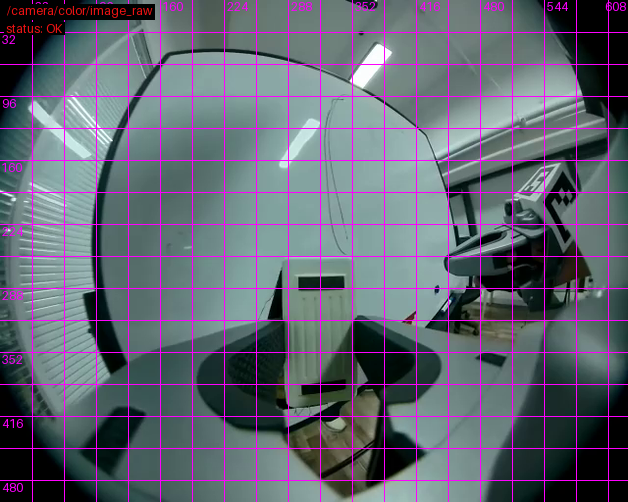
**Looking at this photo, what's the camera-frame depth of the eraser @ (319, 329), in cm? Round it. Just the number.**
9

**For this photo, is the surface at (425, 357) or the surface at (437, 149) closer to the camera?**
surface at (425, 357)

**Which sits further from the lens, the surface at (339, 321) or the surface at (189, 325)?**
surface at (189, 325)

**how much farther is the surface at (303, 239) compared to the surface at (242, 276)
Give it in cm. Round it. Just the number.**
5

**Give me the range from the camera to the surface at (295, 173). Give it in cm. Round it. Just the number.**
24

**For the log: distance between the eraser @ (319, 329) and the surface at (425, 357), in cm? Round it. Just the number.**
6

